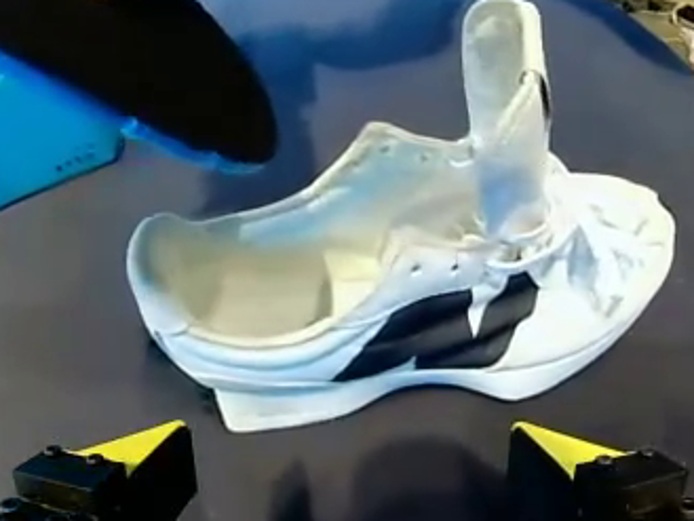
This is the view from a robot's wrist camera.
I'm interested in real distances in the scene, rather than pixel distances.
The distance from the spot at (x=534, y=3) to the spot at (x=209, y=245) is 52.7cm.
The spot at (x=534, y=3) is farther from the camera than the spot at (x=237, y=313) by 27.1cm.
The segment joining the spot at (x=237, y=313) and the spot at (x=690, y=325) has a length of 27.1cm.
